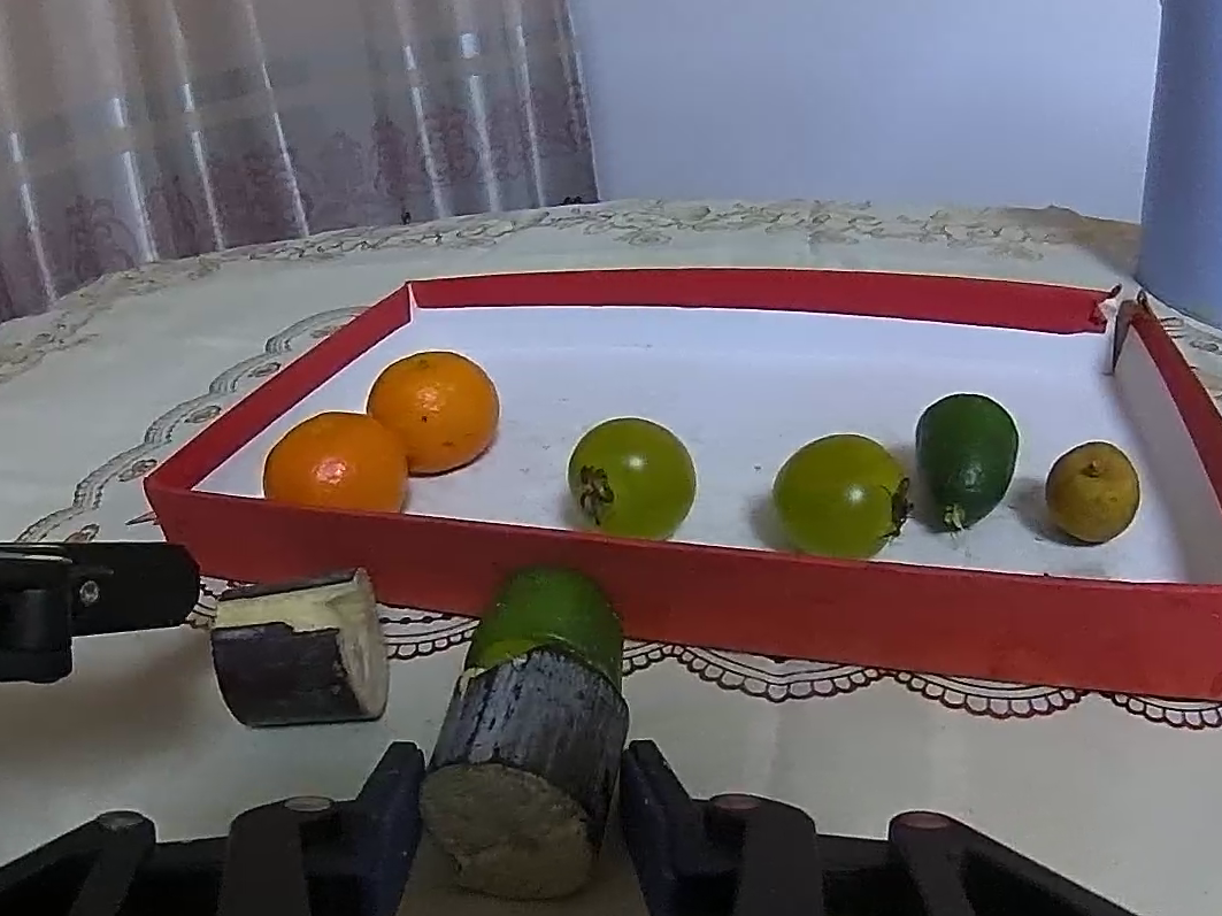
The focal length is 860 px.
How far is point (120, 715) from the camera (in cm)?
20.8
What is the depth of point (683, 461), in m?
0.221
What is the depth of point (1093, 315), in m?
0.269
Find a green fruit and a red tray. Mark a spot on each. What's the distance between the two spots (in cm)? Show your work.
Green fruit: at (547, 616), depth ≈ 16.9 cm
Red tray: at (760, 616), depth ≈ 18.5 cm
Difference in the image plane ≈ 4.8 cm
Depth difference = 18.5 - 16.9 = 1.6 cm
Total distance = √(difference in the image plane² + depth difference²) = √(4.8² + 1.6²) = 5.1 cm
